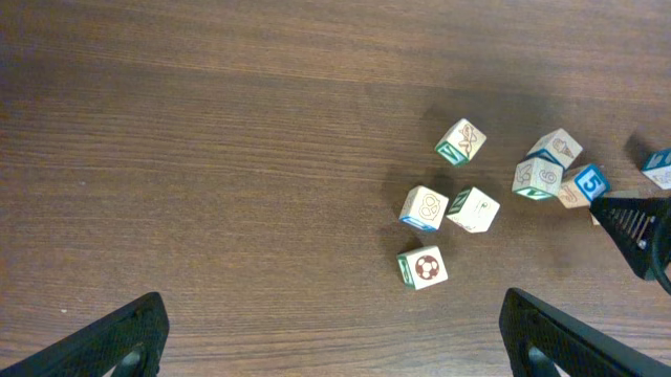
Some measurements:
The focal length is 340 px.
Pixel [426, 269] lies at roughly 29.2 centimeters from the camera.
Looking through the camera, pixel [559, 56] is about 39.2 centimeters away.
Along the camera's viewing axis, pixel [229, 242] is 30.7 centimeters out.
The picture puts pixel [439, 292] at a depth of 32.1 centimeters.
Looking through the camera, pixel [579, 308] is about 33.5 centimeters away.
